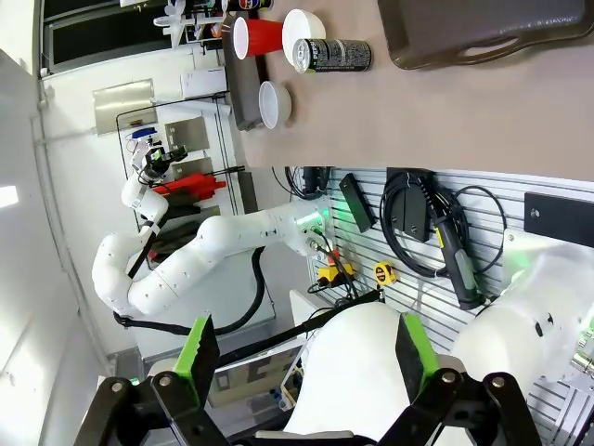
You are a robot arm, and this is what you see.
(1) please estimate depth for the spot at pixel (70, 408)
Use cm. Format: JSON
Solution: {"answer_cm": 231}
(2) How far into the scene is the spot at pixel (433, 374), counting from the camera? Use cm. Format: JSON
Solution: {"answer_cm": 10}
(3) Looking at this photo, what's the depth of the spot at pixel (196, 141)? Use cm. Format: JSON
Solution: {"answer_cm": 422}
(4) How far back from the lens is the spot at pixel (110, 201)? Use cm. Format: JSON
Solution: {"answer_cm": 390}
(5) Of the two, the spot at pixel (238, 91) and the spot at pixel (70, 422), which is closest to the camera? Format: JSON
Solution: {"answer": "spot at pixel (238, 91)"}
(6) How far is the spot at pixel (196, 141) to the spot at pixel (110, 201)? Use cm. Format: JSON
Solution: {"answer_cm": 138}
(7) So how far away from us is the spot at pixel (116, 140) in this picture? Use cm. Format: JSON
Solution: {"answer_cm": 381}
